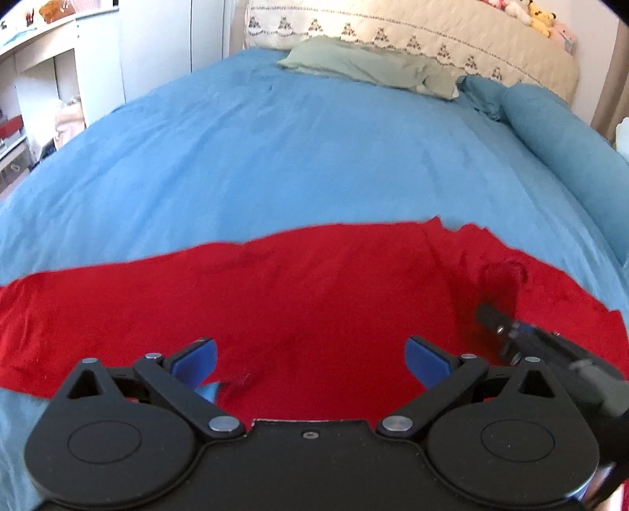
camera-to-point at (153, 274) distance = 23.3 cm
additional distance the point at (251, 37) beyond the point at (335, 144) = 59.3 cm
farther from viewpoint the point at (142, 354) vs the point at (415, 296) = the point at (415, 296)
